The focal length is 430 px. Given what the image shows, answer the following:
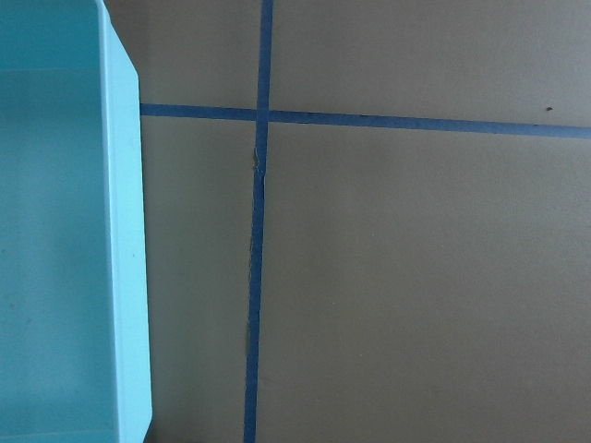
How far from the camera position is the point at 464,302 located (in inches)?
15.06

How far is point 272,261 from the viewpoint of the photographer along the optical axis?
0.371 metres

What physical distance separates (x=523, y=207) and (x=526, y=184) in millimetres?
21

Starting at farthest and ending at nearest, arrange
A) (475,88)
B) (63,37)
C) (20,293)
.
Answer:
(475,88) > (20,293) > (63,37)

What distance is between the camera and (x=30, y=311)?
1.155 feet

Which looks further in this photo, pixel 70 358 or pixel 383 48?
pixel 383 48

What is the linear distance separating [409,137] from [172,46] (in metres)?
0.221

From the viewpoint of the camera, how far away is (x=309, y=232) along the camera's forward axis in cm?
37.4

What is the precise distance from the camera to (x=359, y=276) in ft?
1.234

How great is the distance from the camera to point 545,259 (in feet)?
1.275

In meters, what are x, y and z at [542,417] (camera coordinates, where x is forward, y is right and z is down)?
(0.386, 0.223, 0.180)

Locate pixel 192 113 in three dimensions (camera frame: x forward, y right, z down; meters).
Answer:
(0.367, -0.090, -0.092)

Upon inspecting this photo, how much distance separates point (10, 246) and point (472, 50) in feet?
1.426

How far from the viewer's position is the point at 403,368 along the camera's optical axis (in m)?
0.377

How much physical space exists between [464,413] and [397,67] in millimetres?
315

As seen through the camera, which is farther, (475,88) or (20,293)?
(475,88)

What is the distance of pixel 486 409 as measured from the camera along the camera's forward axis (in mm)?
382

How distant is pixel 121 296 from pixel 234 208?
0.123m

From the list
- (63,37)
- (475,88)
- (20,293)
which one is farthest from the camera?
(475,88)

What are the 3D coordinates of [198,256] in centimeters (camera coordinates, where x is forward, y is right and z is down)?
(36.6, -8.5, 3.1)

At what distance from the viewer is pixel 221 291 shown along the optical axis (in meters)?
0.367

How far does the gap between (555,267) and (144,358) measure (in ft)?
1.206
